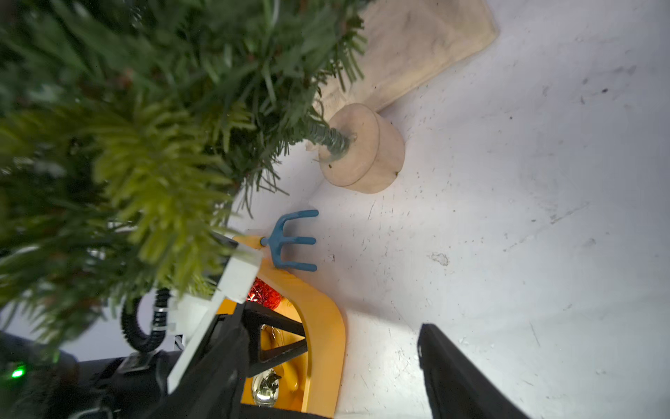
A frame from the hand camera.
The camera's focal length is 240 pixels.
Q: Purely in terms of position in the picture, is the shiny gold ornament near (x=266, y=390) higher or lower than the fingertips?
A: lower
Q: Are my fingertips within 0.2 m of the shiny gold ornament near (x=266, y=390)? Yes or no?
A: no
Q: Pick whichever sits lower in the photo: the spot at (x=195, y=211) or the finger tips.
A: the finger tips
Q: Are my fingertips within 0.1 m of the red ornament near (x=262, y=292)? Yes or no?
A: no
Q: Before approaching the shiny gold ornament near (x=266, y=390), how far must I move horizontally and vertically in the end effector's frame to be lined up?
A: left by 0.086 m / down by 0.248 m
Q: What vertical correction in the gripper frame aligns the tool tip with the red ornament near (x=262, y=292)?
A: down by 0.161 m
